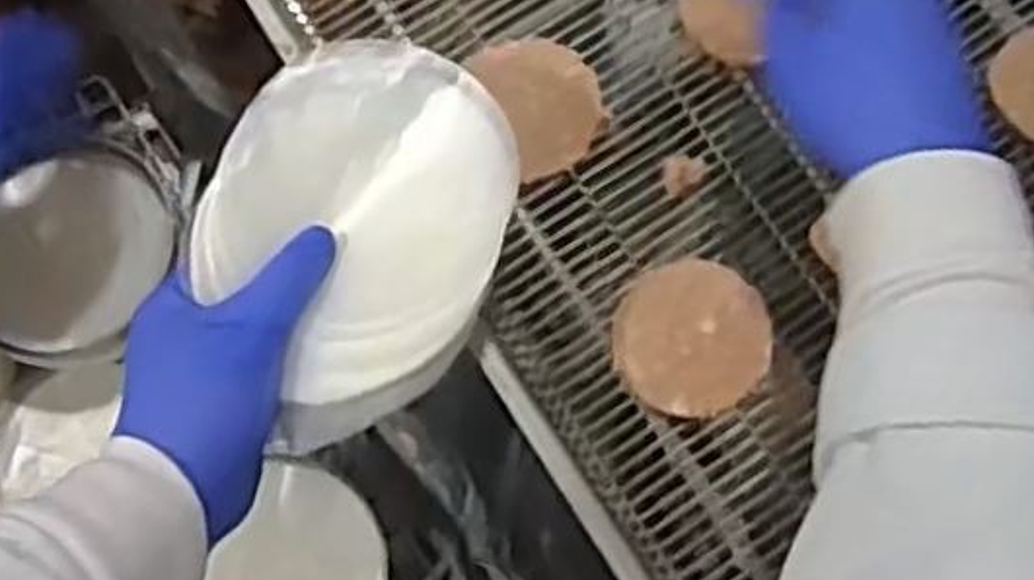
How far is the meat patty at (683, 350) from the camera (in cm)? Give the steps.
Edge pixels: (694, 257), (694, 422)
Actual size ≈ 7.6 cm
Size in the image = 422 - 257 = 165 px
Focal length ≈ 1300 px
Distance from the camera = focal length * actual size / size in the image = 1300 * 7.6 / 165 = 59.9 cm
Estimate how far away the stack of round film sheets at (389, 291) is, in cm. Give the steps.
Edge pixels: (340, 41), (340, 442)
Actual size ≈ 16.5 cm
Size in the image = 442 - 41 = 401 px
Distance from the camera = focal length * actual size / size in the image = 1300 * 16.5 / 401 = 53.5 cm
